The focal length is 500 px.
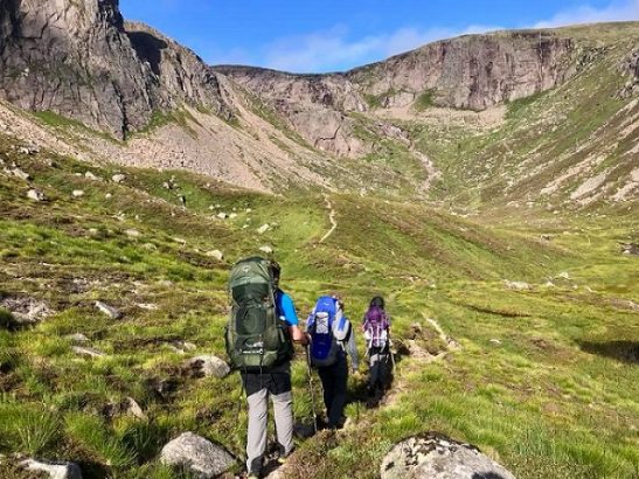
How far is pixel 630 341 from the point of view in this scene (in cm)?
3724

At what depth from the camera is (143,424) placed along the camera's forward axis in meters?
9.12

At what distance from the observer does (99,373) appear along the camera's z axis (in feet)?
37.4

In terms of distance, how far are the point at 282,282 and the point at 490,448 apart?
33.9 metres

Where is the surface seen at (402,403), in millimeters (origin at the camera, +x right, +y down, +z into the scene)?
(2081, 4115, 12605)

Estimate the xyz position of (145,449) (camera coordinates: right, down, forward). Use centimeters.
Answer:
(-293, 353, 857)

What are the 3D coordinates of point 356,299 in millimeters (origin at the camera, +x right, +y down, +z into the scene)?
(2762, 4439, 37135)

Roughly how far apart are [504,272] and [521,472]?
6275 centimetres

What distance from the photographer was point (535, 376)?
24566mm

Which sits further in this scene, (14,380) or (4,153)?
(4,153)

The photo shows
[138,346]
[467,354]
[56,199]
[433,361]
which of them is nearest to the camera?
[138,346]

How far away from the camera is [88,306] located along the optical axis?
692 inches

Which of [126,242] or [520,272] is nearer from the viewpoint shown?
[126,242]

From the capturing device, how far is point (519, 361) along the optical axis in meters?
27.7

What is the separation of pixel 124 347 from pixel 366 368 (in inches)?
332

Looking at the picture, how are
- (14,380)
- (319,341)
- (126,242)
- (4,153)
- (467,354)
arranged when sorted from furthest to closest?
1. (4,153)
2. (126,242)
3. (467,354)
4. (319,341)
5. (14,380)

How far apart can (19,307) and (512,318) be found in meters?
36.1

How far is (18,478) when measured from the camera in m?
6.18

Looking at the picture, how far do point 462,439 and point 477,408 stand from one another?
3880 millimetres

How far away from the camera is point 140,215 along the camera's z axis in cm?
5478

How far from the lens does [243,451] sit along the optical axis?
982 centimetres

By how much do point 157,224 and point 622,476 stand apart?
5018 centimetres

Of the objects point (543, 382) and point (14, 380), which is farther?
point (543, 382)
